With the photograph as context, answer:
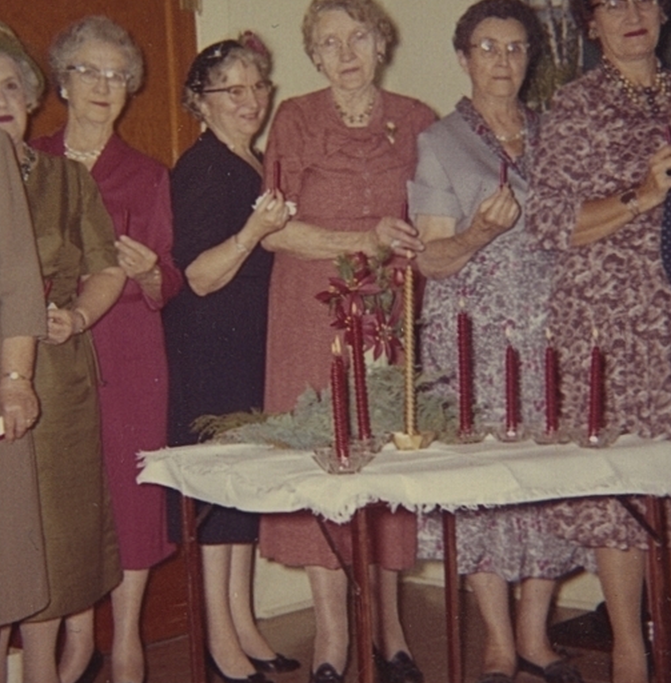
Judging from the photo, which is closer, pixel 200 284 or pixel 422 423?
pixel 422 423

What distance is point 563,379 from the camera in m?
3.15

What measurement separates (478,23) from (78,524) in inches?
63.8

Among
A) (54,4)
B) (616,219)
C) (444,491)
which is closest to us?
(444,491)

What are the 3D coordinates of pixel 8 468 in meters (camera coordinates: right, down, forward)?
(-0.72, 0.28, 2.84)

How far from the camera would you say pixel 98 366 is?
338 centimetres

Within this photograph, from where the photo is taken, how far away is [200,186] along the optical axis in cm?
348

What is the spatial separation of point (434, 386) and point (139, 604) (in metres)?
0.98

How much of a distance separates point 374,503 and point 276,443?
1.02 ft

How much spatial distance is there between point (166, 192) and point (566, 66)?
4.52ft

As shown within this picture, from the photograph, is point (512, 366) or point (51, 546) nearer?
point (512, 366)

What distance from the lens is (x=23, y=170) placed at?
3.12m

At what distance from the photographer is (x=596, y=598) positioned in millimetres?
4359

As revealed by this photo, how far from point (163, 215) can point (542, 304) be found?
1054mm

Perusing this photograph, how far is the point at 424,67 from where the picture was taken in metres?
4.75

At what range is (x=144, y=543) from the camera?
342cm

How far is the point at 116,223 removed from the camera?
3.46 meters

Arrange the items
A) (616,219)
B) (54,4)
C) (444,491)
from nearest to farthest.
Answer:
(444,491), (616,219), (54,4)

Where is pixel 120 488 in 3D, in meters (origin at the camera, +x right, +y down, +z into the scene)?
(-0.57, 0.39, 3.40)

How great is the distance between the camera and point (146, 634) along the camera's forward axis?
13.6 feet

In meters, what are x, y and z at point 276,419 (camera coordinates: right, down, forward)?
(-0.12, 0.16, 2.69)

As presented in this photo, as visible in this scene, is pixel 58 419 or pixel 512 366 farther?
pixel 58 419

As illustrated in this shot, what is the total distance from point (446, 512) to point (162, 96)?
179cm
